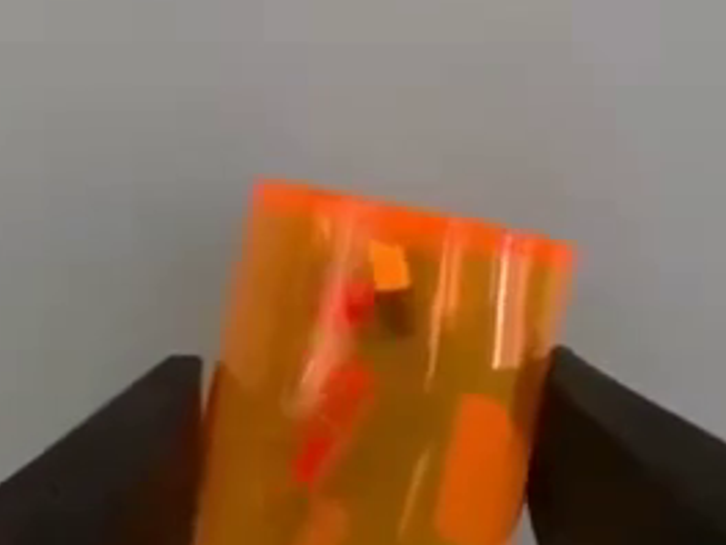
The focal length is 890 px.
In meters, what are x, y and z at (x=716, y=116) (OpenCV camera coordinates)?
(0.054, -0.024, 0.142)

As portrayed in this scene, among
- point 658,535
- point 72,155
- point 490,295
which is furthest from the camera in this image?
point 72,155

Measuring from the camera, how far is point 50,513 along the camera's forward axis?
64 millimetres

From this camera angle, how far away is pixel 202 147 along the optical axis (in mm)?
130

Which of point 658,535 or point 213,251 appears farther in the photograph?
point 213,251

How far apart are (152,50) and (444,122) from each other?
4.5 cm

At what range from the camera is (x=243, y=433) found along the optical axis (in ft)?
0.308

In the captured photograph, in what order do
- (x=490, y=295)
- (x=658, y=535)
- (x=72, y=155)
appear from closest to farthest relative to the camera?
(x=658, y=535), (x=490, y=295), (x=72, y=155)

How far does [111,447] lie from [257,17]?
0.075 meters

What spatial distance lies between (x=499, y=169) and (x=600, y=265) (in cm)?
2.2

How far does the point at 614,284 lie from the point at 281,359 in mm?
69

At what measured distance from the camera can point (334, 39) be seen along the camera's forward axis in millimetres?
131

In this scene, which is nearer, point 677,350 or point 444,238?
point 444,238

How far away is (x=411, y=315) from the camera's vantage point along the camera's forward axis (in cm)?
9.3

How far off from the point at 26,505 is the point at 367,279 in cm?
4.1

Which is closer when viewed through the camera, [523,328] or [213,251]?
[523,328]

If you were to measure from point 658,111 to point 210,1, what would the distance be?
0.231 ft

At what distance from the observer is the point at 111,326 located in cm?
13.1

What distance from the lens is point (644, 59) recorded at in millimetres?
140

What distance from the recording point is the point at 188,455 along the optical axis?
8.9 cm

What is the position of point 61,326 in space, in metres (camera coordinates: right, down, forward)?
(-0.045, 0.008, 0.130)

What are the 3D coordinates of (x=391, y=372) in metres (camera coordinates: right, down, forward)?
(0.003, 0.010, 0.093)

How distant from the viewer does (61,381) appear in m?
0.130
